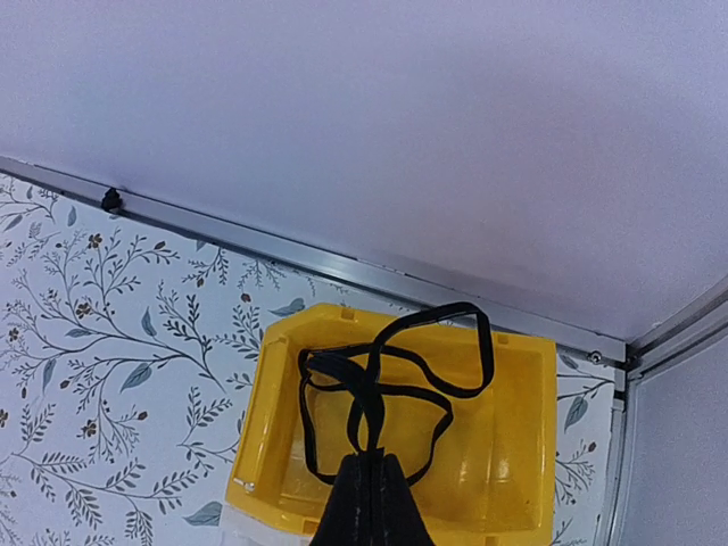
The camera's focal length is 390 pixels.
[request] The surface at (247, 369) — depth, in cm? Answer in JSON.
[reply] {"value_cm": 26.9}
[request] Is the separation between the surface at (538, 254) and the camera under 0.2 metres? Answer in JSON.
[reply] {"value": false}
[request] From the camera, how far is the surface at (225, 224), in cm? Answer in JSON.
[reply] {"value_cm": 34.8}
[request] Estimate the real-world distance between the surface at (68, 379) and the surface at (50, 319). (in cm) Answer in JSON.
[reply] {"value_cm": 6.7}
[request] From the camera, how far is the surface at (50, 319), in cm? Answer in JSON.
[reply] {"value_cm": 27.2}
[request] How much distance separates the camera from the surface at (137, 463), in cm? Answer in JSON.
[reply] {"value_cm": 22.3}
